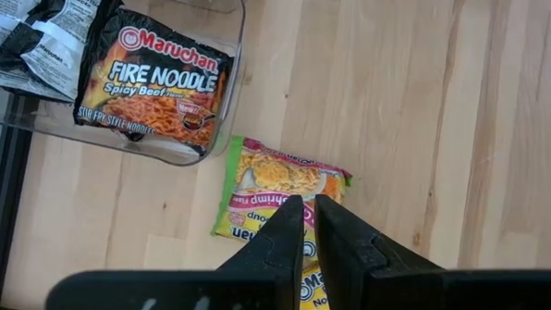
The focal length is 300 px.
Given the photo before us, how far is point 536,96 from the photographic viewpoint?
358 millimetres

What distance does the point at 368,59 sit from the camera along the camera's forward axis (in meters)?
0.365

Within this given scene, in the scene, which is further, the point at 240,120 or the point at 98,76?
the point at 240,120

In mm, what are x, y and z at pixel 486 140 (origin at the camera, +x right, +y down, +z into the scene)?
(258, -18, 356)

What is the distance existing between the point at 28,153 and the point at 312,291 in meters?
0.371

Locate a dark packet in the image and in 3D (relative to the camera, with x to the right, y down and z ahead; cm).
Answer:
[156, 83], at (-12.0, -7.2, 30.7)

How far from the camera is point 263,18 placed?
0.370m

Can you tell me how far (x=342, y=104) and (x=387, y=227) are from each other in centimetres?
15.7

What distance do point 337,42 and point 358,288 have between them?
0.352 metres

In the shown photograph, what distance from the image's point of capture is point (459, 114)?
358 millimetres

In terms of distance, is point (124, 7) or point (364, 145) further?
point (364, 145)

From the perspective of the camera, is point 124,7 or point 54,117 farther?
point 54,117

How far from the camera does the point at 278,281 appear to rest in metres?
0.038

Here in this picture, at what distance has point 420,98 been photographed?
14.19 inches

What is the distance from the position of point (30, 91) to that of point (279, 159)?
25.7cm

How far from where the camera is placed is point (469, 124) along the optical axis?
357 millimetres

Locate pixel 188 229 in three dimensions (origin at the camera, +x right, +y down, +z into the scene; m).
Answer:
(-0.103, 0.088, 0.356)

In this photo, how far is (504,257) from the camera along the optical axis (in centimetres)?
34.7
